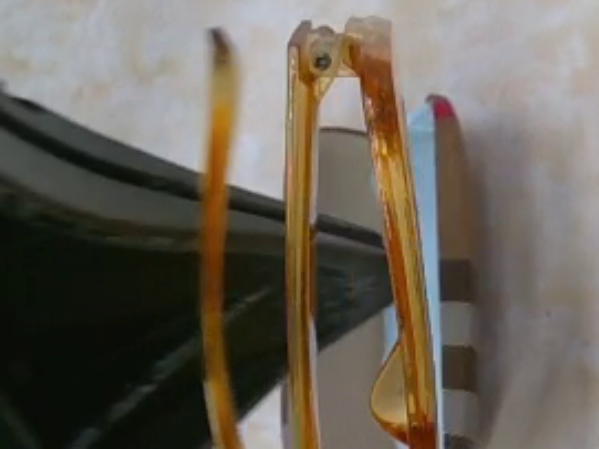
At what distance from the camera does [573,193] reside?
1.157 feet

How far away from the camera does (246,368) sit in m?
0.160

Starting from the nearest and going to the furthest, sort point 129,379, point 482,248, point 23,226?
point 23,226 → point 129,379 → point 482,248

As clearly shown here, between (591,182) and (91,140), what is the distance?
0.248 m

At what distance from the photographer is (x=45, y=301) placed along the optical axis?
0.131 m

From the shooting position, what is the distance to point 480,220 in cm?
37.7

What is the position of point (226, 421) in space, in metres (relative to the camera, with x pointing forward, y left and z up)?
(0.159, 0.013, -0.036)

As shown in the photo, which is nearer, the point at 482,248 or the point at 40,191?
the point at 40,191

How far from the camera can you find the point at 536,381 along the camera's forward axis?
33.7 cm

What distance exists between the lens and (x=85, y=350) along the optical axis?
140 mm

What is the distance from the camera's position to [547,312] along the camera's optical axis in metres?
0.343

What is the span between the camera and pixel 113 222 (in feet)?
0.419

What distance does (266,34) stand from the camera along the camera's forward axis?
0.494 metres

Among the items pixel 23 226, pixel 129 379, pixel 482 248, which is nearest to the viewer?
pixel 23 226

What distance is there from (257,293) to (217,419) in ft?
0.081

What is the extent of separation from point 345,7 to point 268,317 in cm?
33.2

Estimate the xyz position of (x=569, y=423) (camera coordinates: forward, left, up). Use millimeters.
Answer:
(323, -105, -77)

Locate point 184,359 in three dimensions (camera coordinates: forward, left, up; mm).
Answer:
(152, 19, -23)

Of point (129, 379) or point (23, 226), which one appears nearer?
point (23, 226)

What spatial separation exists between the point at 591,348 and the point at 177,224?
0.234 meters

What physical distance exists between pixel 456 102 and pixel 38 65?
32.3 centimetres

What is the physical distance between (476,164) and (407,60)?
71 millimetres
